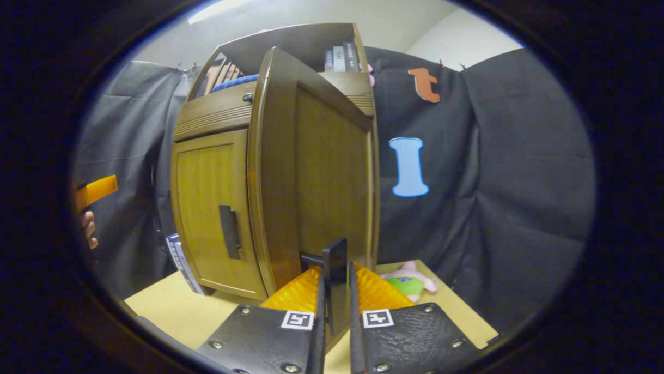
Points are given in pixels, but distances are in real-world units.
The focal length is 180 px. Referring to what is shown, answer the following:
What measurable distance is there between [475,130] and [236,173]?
1.13 m

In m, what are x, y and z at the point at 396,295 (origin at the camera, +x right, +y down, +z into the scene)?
(0.038, 0.074, 0.081)

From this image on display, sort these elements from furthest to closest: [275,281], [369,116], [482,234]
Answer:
[482,234] > [369,116] > [275,281]

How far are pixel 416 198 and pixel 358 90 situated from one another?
1.996 ft

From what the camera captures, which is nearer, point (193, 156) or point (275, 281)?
point (275, 281)

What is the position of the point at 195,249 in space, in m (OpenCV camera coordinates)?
(-0.397, 0.200, 0.358)

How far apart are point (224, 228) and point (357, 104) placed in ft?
1.38

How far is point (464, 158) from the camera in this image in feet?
2.36

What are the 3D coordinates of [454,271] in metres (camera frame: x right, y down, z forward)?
(0.780, 0.606, 0.786)

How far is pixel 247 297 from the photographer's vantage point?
441mm

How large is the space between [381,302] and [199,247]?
503 mm

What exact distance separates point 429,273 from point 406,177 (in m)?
0.50

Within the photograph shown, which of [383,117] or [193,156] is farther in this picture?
[383,117]

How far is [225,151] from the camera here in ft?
1.12

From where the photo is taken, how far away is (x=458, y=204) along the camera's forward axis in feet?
2.44

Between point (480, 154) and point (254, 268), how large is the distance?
3.788 ft

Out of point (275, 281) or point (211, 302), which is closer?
point (275, 281)

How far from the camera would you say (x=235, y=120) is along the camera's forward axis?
33.6 centimetres

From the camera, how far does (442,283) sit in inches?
18.60

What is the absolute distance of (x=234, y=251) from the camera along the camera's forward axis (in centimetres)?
32.8

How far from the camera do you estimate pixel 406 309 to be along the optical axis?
0.06 meters

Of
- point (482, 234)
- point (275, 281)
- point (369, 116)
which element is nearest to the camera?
point (275, 281)

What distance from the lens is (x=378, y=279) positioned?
4.17 inches
